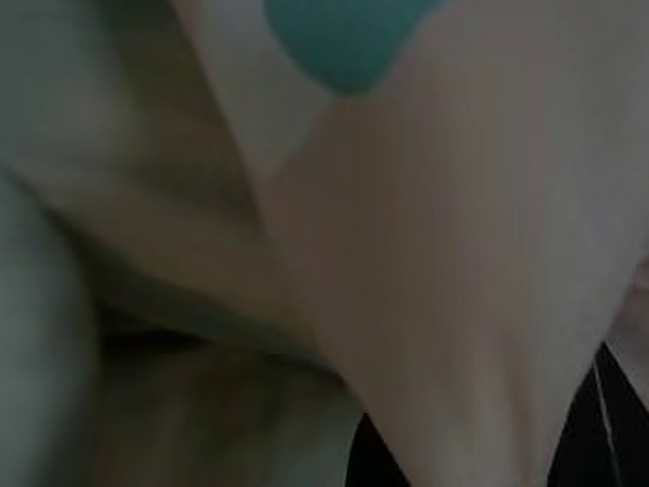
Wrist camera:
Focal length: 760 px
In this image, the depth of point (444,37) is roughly 7.3 cm.
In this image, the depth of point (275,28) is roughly 8.4 cm.
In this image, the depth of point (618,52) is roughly 7.4 cm.
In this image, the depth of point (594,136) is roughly 7.4 cm.
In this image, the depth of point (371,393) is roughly 6.7 cm.
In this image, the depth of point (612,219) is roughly 8.1 cm.
